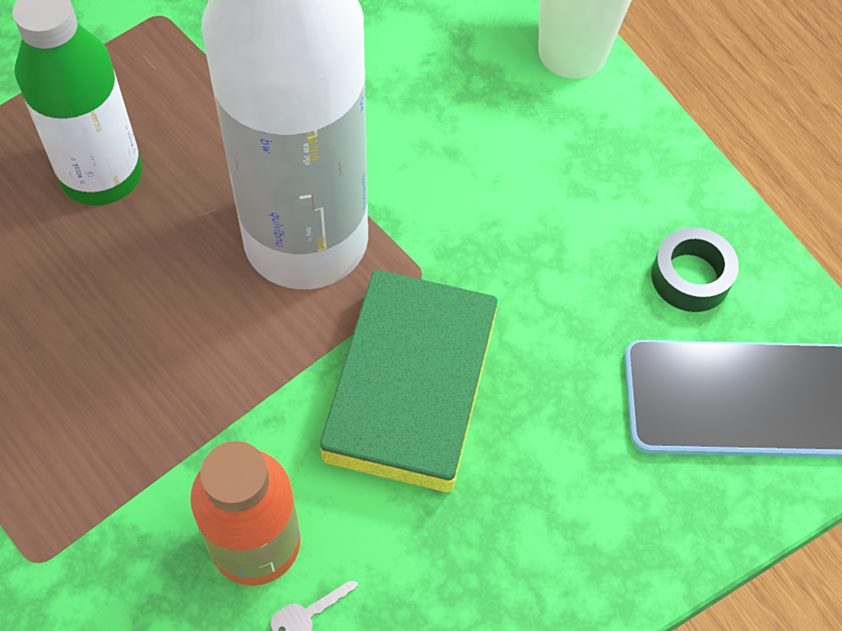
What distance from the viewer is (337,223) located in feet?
2.13

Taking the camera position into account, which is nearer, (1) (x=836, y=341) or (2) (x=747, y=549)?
(2) (x=747, y=549)

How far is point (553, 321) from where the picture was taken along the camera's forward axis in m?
0.69

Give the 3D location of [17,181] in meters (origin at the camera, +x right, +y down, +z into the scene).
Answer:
(-0.250, -0.083, 0.730)

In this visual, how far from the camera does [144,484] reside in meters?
0.64

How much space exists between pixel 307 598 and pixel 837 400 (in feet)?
1.03

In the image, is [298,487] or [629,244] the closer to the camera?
[298,487]

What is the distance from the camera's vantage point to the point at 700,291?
0.68 metres

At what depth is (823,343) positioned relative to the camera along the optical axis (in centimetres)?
69.2

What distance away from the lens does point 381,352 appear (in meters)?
0.65

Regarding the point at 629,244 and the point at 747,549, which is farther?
the point at 629,244

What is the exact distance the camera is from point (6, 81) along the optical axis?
2.519 feet

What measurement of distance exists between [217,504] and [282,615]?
0.320 ft

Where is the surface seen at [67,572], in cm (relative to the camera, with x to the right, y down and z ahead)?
(-18.5, 13.4, 61.4)

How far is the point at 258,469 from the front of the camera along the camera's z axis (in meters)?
0.54

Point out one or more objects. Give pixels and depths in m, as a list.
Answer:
- bottle (246, 513): 0.542 m

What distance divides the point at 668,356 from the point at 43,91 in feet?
1.23
